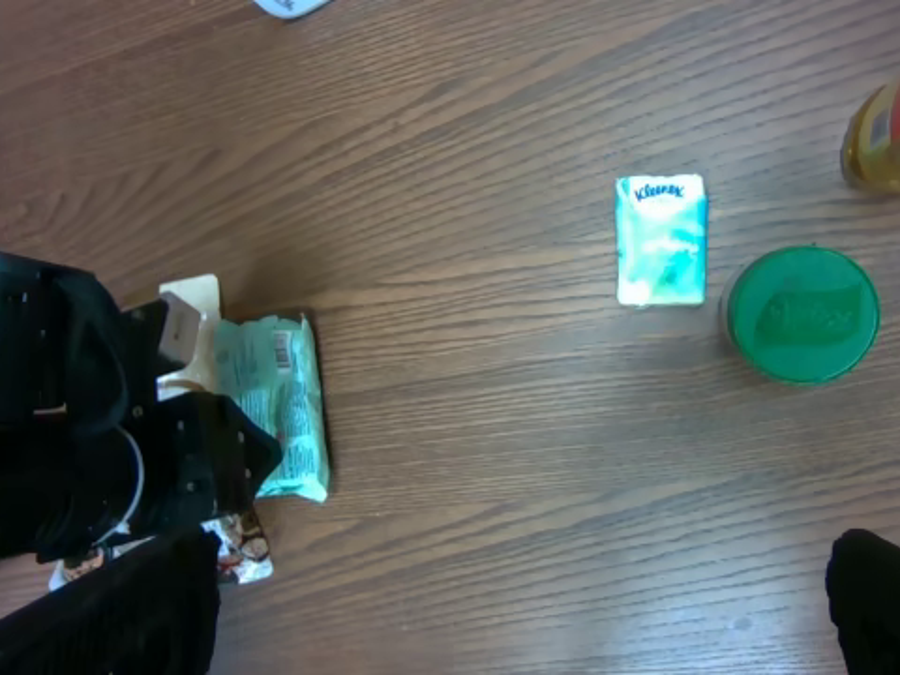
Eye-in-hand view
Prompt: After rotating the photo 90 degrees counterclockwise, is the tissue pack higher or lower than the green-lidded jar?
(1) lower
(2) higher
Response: 1

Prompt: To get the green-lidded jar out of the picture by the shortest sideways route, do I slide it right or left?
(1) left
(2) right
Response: 2

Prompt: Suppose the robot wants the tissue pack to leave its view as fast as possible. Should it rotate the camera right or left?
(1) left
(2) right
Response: 1

